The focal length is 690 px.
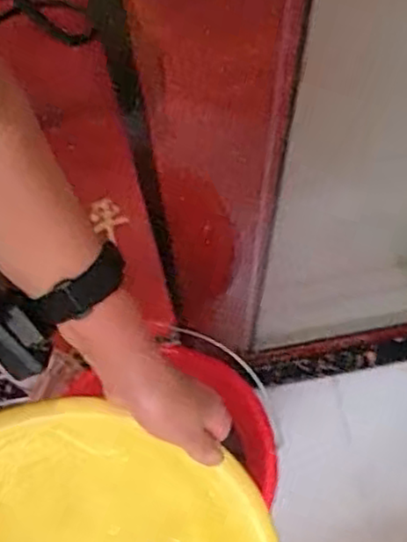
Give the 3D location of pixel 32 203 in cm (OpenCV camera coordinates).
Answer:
(-10.1, -3.9, 42.0)

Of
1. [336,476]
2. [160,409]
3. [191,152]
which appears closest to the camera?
[191,152]

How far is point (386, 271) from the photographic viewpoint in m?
0.832

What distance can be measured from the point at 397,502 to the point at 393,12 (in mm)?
907

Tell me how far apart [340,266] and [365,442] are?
0.485 meters

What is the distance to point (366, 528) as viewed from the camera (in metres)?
1.094

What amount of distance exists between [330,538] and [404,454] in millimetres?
187

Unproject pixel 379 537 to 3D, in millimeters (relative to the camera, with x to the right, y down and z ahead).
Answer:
(287, 435, 1087)

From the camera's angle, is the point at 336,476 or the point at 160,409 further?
the point at 336,476

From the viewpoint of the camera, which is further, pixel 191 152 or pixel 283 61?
pixel 191 152

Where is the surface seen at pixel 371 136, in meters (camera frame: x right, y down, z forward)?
(0.124, -0.098, 0.512)

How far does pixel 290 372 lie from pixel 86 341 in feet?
2.519

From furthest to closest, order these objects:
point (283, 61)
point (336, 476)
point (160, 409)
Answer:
point (336, 476) > point (160, 409) > point (283, 61)

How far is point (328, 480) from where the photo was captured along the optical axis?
3.691 feet

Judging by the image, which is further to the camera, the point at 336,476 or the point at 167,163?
the point at 336,476

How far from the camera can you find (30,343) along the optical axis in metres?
0.464

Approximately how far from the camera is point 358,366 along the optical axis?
3.892 ft

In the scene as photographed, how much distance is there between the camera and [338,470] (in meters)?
1.132

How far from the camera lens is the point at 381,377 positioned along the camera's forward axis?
116.6 centimetres

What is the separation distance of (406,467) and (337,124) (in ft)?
2.593

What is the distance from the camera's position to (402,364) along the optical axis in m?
1.166

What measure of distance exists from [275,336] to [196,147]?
689 millimetres

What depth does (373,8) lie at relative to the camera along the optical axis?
40.4 cm
